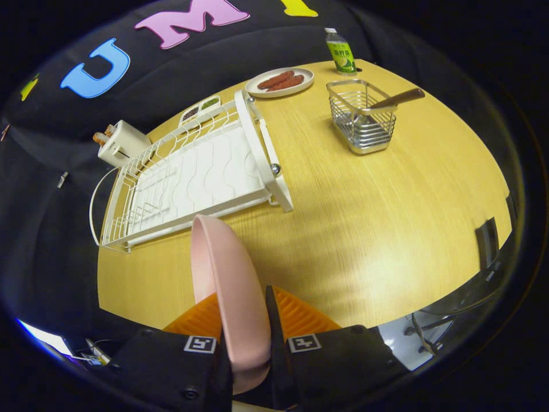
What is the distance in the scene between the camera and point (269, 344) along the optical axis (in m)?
0.067

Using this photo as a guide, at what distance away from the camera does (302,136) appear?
308 millimetres

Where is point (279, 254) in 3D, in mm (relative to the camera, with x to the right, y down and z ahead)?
(8, 70, 229)

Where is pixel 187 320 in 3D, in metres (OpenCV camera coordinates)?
(-0.047, 0.075, 0.079)

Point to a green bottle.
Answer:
(341, 52)

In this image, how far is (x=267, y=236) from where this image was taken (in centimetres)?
24.7

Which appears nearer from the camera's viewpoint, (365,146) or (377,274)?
(377,274)

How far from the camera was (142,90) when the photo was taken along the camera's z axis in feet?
1.451

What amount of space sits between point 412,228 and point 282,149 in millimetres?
244

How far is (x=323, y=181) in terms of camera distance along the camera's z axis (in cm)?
25.4

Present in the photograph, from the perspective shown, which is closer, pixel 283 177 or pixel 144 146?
pixel 283 177

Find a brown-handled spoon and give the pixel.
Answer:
(396, 100)

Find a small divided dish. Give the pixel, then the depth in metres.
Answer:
(199,110), 0.496 metres

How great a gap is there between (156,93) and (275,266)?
31.05 inches

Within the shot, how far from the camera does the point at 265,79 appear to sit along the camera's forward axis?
466mm

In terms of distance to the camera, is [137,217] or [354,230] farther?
[137,217]

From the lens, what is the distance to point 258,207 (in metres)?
0.271

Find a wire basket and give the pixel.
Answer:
[362, 118]

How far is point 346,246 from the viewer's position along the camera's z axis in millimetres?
206

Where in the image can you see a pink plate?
[230, 285]

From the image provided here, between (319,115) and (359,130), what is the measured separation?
13.1cm

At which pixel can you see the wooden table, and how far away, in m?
[368,228], 0.202 m

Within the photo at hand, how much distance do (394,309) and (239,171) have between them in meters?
0.330
